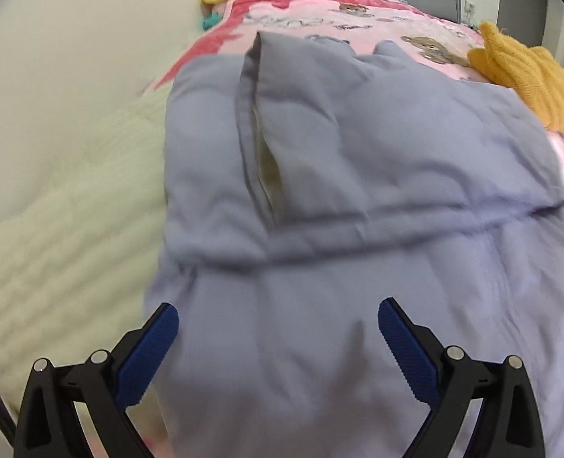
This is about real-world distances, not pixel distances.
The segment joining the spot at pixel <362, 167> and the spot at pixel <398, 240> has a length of 5 centimetres.
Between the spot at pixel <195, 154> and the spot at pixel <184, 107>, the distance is 7 centimetres.
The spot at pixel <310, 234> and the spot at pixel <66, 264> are 17 centimetres apart.
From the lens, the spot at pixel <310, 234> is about 13 centimetres away.
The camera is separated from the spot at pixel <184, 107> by 17 centimetres.
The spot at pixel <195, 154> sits 14 centimetres from the camera.
